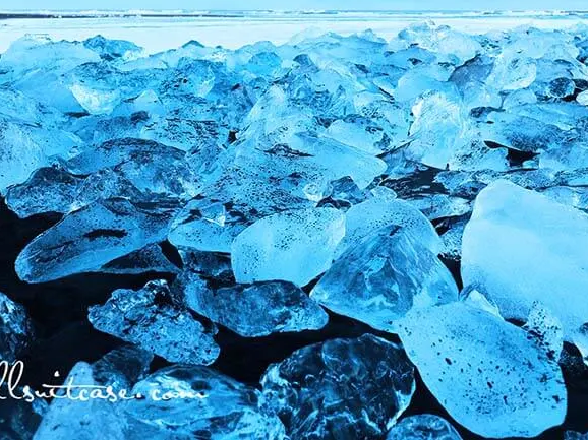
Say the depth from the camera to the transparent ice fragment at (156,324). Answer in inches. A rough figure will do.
Roughly 54 inches from the viewpoint.

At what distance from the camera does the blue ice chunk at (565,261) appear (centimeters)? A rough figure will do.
156 centimeters from the camera.

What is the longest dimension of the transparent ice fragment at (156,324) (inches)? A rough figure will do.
Around 10 inches long.

